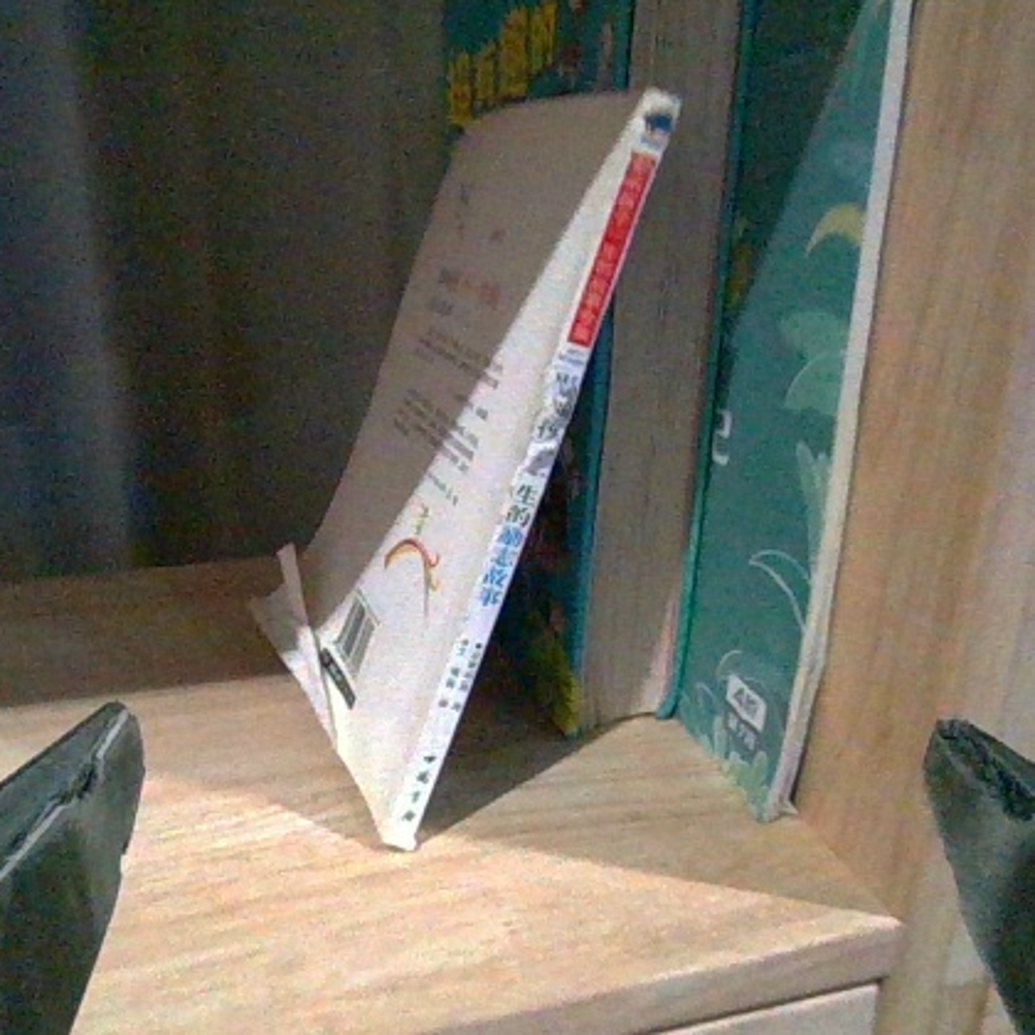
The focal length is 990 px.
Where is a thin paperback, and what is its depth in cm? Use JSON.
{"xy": [491, 481], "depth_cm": 25.5}
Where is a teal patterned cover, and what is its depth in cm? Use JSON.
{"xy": [794, 430], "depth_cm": 25.9}
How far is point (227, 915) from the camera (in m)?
0.252
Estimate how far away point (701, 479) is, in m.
0.304
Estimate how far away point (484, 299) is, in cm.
28.3
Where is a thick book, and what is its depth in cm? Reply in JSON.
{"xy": [666, 358], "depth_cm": 28.8}
